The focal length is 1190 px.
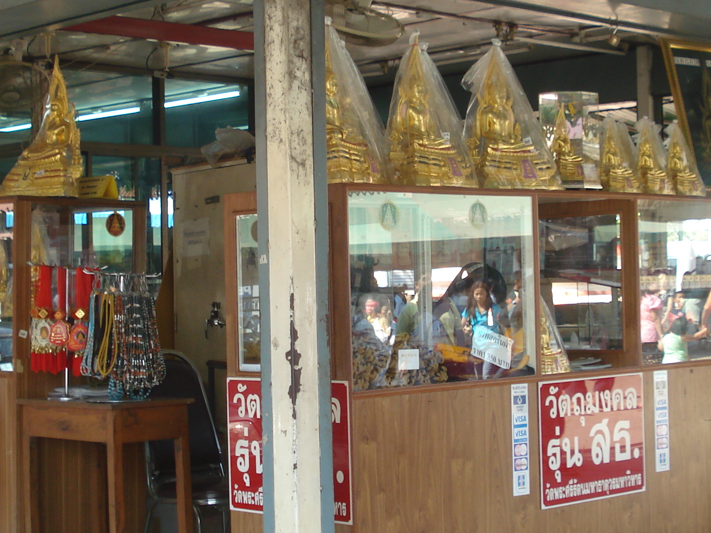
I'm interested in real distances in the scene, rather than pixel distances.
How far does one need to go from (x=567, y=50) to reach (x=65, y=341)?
18.2ft

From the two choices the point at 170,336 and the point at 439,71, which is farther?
the point at 439,71

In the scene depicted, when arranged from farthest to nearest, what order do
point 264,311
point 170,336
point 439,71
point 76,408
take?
1. point 439,71
2. point 170,336
3. point 76,408
4. point 264,311

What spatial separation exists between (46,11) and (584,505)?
3.35 m

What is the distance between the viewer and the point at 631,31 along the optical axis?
6.31 metres

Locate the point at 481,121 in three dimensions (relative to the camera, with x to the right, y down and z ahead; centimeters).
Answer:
(60, -69, 567)

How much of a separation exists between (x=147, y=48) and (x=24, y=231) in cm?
327

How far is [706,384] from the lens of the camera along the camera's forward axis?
6.30m

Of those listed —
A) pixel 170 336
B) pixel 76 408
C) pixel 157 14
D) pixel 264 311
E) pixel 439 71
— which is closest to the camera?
pixel 264 311

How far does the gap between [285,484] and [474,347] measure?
51.5 inches

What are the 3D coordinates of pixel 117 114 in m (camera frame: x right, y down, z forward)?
(-1.89, -1.21, 9.44)

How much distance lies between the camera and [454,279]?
5400mm

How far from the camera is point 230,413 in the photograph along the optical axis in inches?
193

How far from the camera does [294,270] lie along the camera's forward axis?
4.44 metres

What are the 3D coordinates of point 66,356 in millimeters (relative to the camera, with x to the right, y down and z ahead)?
(-1419, 440, 5868)

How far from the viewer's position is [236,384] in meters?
4.91

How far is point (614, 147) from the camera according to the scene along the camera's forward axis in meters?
6.29

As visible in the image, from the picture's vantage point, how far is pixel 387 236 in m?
5.09

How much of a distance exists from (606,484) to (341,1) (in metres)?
2.70

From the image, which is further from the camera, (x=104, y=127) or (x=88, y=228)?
(x=104, y=127)

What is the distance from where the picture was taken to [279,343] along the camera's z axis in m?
4.47

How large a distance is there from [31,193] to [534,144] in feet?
8.27
